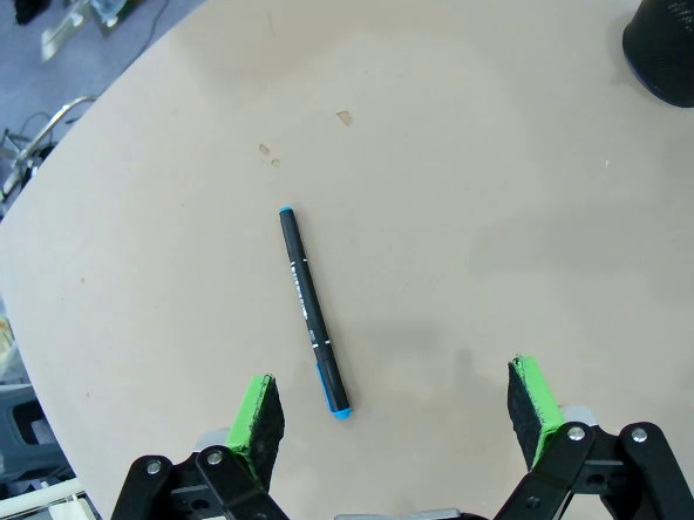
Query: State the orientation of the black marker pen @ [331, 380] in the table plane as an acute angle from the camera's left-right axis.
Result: 74°
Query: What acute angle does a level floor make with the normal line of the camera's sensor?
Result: 76°
